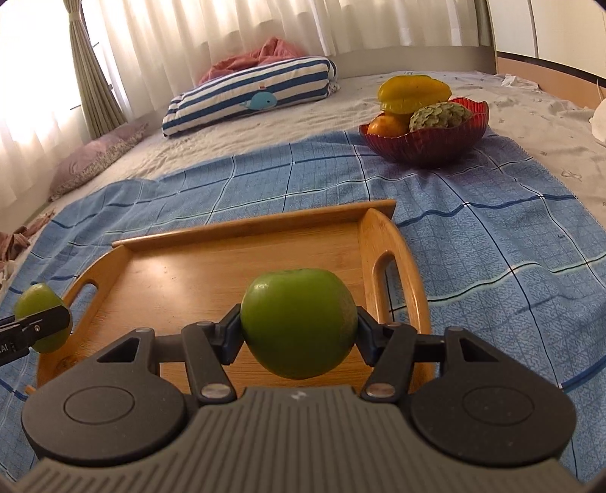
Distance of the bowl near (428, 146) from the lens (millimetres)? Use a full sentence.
Along the camera's viewing axis, the bowl near (428, 146) is 335 millimetres out.
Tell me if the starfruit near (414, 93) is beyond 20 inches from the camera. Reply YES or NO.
NO.
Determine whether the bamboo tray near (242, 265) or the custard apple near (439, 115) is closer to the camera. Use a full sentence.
Between the bamboo tray near (242, 265) and the custard apple near (439, 115), the one that comes first in depth is the bamboo tray.
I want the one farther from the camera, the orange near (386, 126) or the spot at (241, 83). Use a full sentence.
Comparing the orange near (386, 126) with the spot at (241, 83), the object at greater depth is the spot at (241, 83).
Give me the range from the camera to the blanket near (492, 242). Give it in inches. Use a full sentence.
Looking through the camera, the blanket near (492, 242) is about 8.3 inches away.
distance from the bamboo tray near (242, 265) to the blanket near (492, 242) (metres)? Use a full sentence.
Between the bamboo tray near (242, 265) and the blanket near (492, 242), the distance is 0.239 metres.
